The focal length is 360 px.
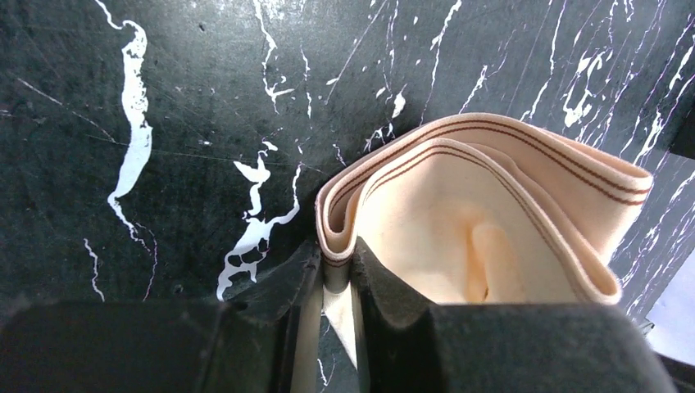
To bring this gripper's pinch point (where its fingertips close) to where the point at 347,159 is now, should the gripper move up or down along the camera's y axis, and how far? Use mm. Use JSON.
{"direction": "up", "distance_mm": 34}

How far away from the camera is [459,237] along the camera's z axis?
0.159 m

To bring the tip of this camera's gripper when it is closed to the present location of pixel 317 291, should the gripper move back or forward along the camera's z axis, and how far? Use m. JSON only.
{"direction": "back", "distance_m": 0.032}

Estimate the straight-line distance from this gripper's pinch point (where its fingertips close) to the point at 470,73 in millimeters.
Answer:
93

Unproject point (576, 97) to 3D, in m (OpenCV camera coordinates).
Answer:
(0.135, -0.059, 0.201)

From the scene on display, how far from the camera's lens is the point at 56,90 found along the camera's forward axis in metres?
0.086

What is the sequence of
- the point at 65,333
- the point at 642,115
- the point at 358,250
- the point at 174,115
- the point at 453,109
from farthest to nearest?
the point at 642,115 → the point at 453,109 → the point at 358,250 → the point at 174,115 → the point at 65,333

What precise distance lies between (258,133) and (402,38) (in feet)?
0.204

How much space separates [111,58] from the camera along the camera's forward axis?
89 millimetres

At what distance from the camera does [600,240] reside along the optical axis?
114mm

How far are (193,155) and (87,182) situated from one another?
0.029m

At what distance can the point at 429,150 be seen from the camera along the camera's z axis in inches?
5.63

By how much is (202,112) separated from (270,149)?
0.025 m

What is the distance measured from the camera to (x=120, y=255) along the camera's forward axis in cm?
11.2

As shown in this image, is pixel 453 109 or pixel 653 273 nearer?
pixel 453 109

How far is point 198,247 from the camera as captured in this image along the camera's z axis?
125mm

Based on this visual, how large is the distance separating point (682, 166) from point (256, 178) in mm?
432

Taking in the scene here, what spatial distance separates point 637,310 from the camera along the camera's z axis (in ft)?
1.792

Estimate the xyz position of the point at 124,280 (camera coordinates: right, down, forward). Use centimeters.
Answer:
(-7.2, 2.7, 11.6)

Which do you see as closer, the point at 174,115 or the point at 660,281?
the point at 174,115

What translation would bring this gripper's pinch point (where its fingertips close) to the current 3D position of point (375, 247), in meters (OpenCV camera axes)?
(0.018, 0.004, 0.010)

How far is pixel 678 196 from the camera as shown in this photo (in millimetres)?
387

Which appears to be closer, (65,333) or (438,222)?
(65,333)

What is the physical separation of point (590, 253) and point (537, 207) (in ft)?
0.069

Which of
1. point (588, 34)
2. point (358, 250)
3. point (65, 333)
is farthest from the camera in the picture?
point (588, 34)

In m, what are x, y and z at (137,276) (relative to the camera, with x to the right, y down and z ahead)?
(-0.068, 0.026, 0.118)

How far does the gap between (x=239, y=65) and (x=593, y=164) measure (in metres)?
0.113
